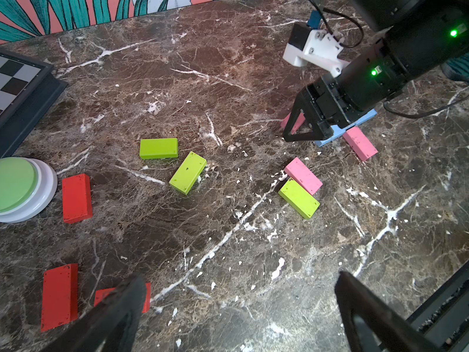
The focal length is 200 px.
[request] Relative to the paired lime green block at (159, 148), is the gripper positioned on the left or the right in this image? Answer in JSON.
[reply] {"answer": "right"}
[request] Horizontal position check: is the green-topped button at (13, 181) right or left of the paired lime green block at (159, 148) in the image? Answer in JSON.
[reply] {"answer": "left"}
